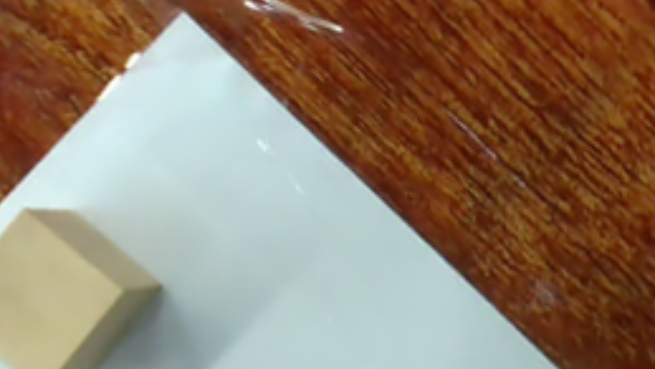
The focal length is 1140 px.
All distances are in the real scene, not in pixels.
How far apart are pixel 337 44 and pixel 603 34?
66 millimetres

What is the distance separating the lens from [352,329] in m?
0.285

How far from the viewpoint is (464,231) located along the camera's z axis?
0.282 metres

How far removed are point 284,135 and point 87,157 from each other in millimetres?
50

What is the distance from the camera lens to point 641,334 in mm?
275

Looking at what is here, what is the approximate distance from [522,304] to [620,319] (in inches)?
0.97

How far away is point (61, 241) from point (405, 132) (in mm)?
86

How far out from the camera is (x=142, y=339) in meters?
0.293

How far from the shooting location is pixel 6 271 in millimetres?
266

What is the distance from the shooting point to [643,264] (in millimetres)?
275

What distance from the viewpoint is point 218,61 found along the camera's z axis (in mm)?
293

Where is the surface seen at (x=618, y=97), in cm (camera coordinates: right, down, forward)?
(7.2, -2.2, 27.8)

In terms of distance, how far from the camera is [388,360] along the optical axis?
0.283 meters

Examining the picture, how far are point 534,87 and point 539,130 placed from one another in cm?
1.1

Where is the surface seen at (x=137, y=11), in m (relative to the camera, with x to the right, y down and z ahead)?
(-0.047, -0.043, 0.296)

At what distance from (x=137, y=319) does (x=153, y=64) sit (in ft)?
0.211

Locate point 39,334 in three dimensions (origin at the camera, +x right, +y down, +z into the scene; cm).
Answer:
(-6.5, 3.4, 26.5)

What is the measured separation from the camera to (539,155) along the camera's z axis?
28.0 cm
